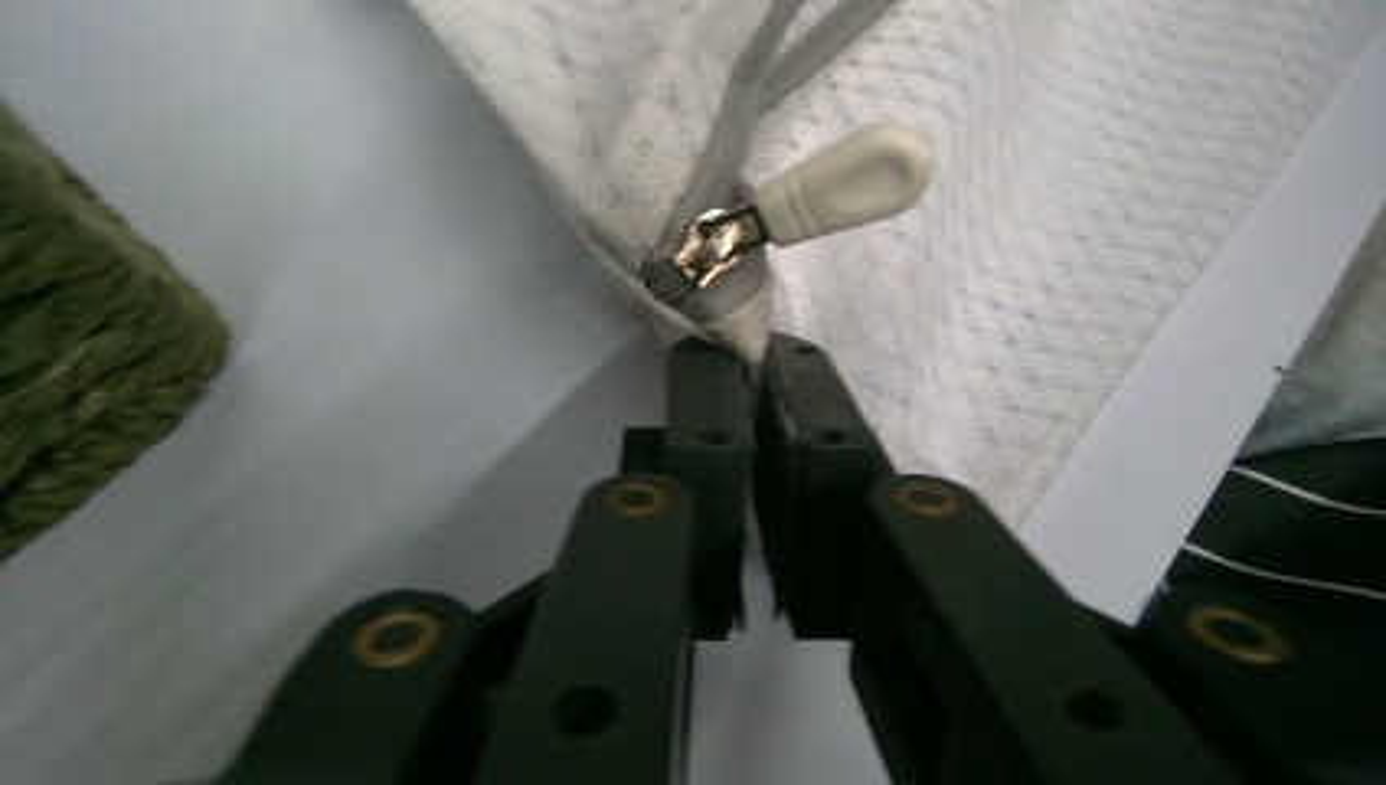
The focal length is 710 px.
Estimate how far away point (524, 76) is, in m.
0.102
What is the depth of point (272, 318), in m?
0.100
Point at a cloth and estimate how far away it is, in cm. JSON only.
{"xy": [1113, 116], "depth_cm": 14.8}
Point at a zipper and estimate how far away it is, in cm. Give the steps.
Pixel: (858, 184)
Edge pixels: (649, 286), (929, 146)
Span in pixels = sqrt((929 - 649)^2 + (286 - 146)^2) = 313 px
Real span: about 4.1 cm
Distance from the camera = focal length * real span / span in pixels = 710 * 4.1 / 313 = 9.3 cm
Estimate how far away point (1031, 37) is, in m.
0.145
